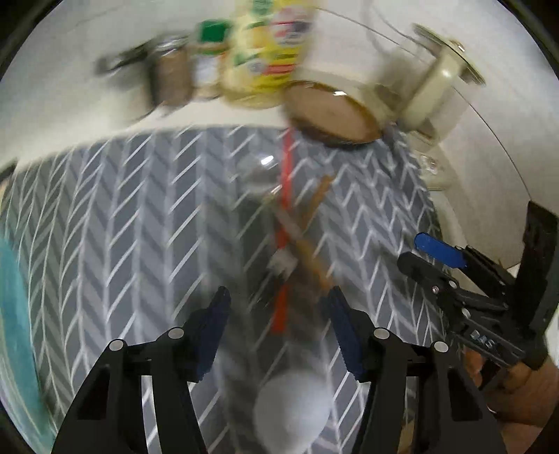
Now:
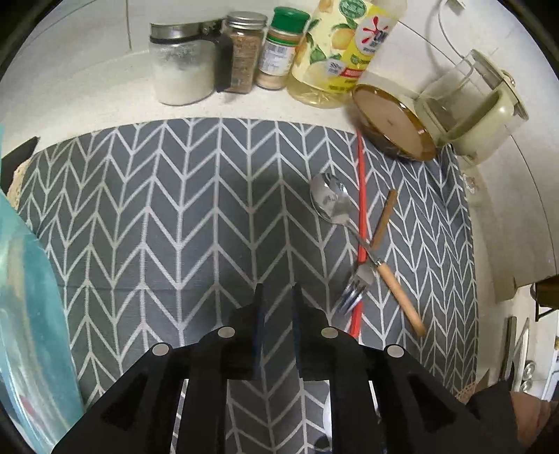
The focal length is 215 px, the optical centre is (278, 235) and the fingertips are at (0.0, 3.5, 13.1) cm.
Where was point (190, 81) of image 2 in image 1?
[131, 101]
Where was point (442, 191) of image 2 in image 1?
[394, 174]
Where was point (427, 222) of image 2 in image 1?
[376, 208]
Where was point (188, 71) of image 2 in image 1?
[127, 92]
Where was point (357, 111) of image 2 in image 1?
[291, 106]
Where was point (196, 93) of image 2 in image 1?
[137, 111]
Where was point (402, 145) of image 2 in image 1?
[339, 131]
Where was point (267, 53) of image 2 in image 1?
[197, 65]
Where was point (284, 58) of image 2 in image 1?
[213, 67]
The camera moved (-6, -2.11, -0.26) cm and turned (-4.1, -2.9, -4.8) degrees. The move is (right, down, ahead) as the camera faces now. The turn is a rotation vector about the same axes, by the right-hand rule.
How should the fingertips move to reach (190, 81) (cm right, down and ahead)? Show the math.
In image 1: (131, 101)
Lens distortion: too large to triangulate
Depth ≈ 16.6 cm
Right of the camera ≈ -9.1 cm
Down from the camera ≈ -16.0 cm
From the fingertips = (right, down, depth) − fingertips = (-9.1, -16.0, 16.6) − (0.0, 3.5, 13.1) = (-9.1, -19.5, 3.5) cm
Would the fingertips close on that exact spot? no
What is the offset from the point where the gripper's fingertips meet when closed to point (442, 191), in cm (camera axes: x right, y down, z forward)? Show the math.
In image 1: (394, 174)
Lens distortion: too large to triangulate
Depth ≈ 23.1 cm
Right of the camera ≈ 22.9 cm
Down from the camera ≈ -6.1 cm
From the fingertips = (right, down, depth) − fingertips = (22.9, -6.1, 23.1) − (0.0, 3.5, 13.1) = (22.9, -9.6, 10.0) cm
Would the fingertips close on that exact spot? no
